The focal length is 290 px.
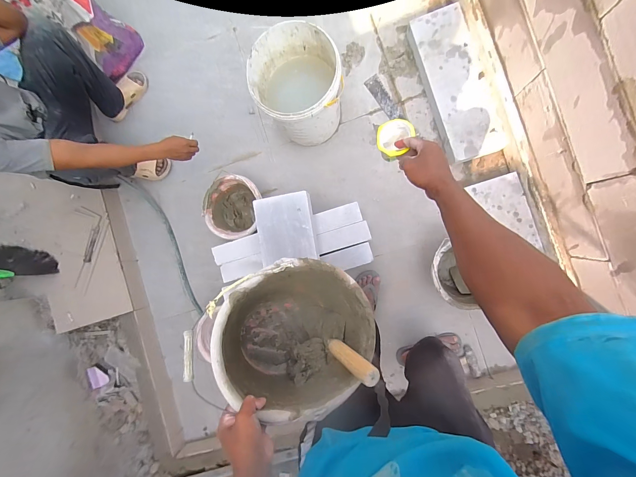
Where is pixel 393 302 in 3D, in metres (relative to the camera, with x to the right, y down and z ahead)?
(0.317, 0.268, 1.211)

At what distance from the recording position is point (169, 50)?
1346mm

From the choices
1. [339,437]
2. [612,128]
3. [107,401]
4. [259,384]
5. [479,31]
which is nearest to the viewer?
[339,437]

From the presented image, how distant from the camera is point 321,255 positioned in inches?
42.23

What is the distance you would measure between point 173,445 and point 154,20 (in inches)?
76.28

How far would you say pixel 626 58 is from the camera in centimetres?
62.4

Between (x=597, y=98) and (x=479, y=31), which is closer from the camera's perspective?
(x=597, y=98)

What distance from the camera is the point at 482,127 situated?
110.3cm

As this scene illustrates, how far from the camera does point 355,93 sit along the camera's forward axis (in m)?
1.246

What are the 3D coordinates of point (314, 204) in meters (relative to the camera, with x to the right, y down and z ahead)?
(-0.017, -0.153, 1.287)

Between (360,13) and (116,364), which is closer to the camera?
(360,13)

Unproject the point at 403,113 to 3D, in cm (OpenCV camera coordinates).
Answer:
(35.7, -52.3, 120.7)

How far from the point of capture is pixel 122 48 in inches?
51.70

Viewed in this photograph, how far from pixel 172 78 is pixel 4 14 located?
54.5 centimetres

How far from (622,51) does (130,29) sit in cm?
174.0

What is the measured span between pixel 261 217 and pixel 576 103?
0.972m

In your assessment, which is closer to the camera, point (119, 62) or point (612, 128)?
point (612, 128)

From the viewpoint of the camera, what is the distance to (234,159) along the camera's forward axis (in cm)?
129.6

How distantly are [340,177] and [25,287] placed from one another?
1.558 m

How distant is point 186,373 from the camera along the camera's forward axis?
0.443 meters

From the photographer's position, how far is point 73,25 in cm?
118.8

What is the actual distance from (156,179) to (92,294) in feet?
1.939

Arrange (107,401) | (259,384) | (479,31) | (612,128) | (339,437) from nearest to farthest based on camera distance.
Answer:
(339,437), (259,384), (612,128), (479,31), (107,401)
